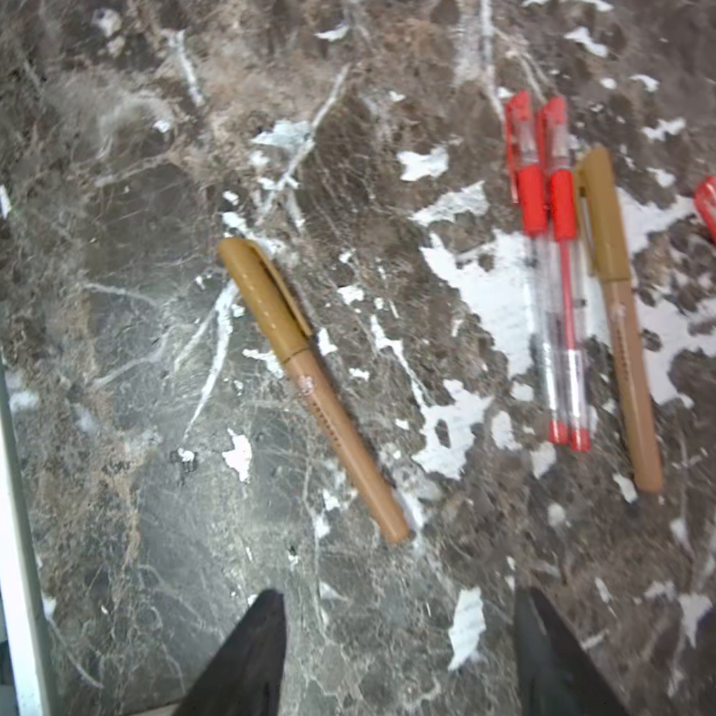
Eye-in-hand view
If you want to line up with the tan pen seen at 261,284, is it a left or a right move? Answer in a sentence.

Compared with the jaws, the tan pen seen at 261,284 is off to the left.

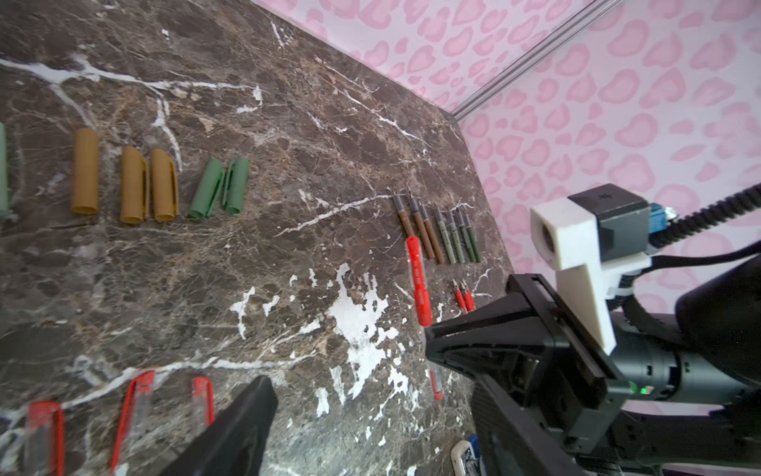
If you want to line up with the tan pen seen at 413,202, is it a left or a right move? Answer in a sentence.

Compared with the jaws, the tan pen seen at 413,202 is off to the right.

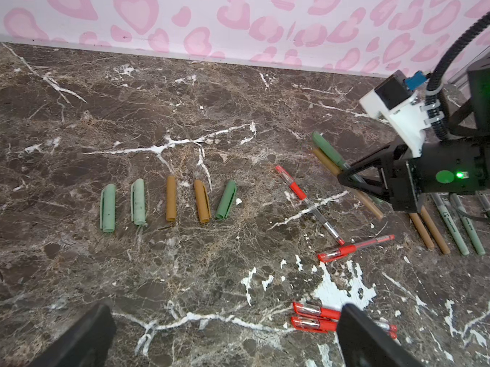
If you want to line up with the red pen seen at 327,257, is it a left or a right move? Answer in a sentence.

Compared with the jaws, the red pen seen at 327,257 is off to the right.

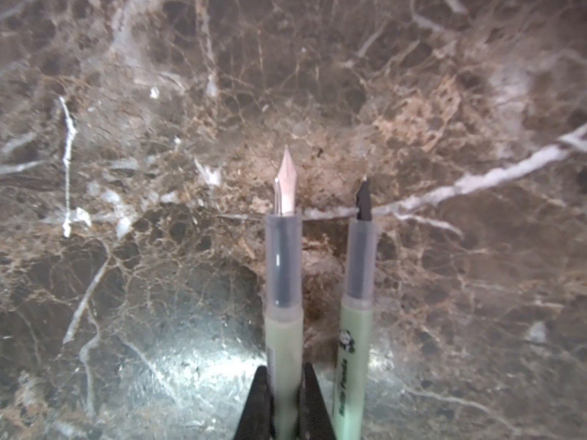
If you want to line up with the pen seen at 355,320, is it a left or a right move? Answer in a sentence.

Compared with the jaws, the pen seen at 355,320 is off to the right.

